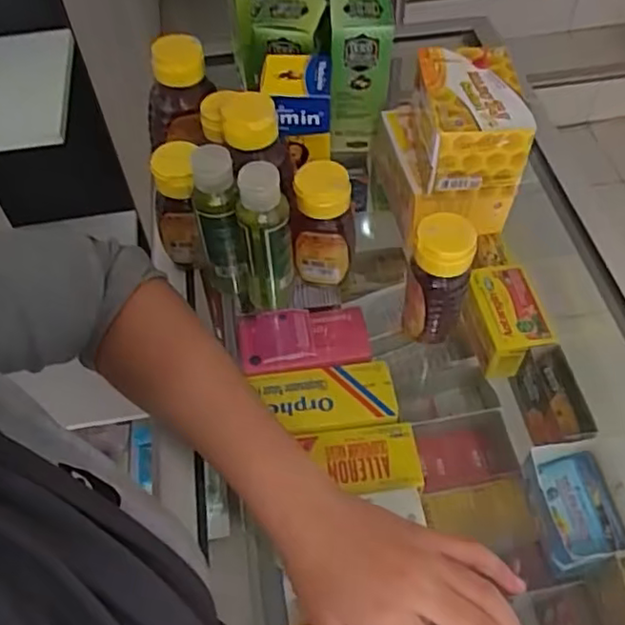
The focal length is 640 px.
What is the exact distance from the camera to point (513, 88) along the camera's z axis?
0.47 m

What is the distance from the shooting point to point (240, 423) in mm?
384

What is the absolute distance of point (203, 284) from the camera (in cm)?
54.2

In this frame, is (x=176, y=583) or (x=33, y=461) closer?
(x=33, y=461)

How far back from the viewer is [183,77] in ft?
1.65

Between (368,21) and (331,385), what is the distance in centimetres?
33.7

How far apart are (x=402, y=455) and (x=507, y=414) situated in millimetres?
303

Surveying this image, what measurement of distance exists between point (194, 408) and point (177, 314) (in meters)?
0.07

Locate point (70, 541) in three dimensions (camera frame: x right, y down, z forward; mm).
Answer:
(-97, 92, 259)

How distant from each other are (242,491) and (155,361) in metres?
0.10

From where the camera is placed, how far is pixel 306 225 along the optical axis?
0.46 metres

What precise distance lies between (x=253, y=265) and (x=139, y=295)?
0.281 ft

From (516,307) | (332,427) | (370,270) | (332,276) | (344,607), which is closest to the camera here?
(344,607)

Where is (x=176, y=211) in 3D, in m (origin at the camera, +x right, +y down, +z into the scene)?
(-0.103, -0.077, 0.491)

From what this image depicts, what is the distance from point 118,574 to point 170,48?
1.261 ft

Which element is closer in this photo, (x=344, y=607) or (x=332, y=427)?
(x=344, y=607)

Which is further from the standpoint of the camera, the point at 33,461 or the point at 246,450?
the point at 246,450

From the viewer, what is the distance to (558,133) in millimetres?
2086

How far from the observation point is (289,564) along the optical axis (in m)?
0.36

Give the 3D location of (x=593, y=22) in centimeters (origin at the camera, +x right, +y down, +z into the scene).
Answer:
(90.5, -93.6, 207.8)

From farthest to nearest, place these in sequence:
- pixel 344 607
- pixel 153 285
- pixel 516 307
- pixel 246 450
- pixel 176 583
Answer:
pixel 516 307 > pixel 153 285 > pixel 246 450 > pixel 344 607 > pixel 176 583

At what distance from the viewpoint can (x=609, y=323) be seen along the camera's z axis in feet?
5.55

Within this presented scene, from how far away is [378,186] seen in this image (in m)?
0.82
